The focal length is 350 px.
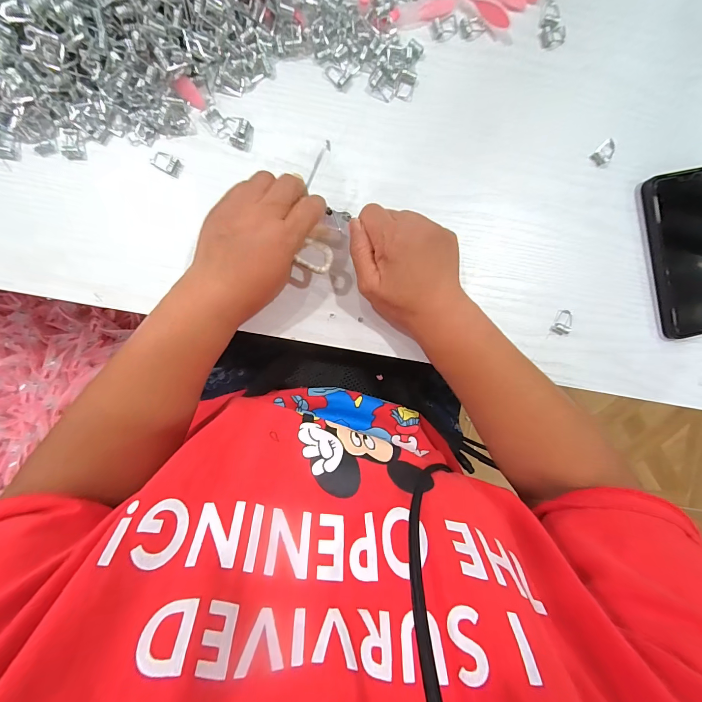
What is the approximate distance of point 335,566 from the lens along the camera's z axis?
0.634ft

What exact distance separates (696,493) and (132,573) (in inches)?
61.55

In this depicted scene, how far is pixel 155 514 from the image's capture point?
0.190 metres

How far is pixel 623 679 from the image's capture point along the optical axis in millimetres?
151

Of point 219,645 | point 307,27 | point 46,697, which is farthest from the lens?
point 307,27

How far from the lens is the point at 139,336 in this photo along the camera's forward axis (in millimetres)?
259

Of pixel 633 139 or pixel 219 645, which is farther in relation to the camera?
pixel 633 139

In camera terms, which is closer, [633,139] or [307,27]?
[307,27]

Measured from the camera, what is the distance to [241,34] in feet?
0.965

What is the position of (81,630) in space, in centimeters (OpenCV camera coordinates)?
(-11.0, 11.5, 14.2)

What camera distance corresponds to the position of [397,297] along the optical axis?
27.8 centimetres

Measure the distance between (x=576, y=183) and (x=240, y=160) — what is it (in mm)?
319

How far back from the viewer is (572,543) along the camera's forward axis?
0.712 ft

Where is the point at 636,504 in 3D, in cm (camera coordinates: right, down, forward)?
(19.5, 10.5, 23.5)

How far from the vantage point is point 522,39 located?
0.329m

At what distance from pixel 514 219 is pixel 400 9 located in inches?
8.37

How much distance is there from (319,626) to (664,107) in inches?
20.67

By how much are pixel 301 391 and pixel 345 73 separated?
0.298 meters

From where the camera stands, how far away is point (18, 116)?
0.280 m

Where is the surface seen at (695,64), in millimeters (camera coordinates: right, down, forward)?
(341, -283, 341)

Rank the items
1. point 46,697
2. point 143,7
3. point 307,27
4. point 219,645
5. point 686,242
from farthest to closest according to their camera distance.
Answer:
point 686,242 > point 307,27 > point 143,7 > point 219,645 > point 46,697

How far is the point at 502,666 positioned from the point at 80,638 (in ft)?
0.569
